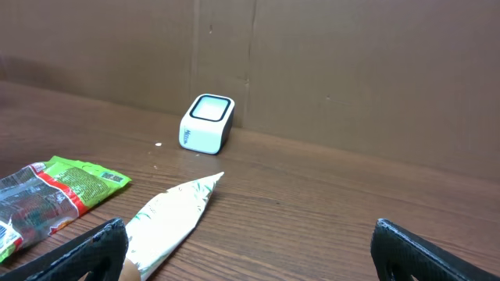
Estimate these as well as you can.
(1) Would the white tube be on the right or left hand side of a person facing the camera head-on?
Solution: Right.
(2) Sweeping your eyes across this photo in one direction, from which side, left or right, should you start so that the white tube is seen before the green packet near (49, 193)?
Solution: Right.
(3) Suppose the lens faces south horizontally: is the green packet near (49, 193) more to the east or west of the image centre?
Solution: East.
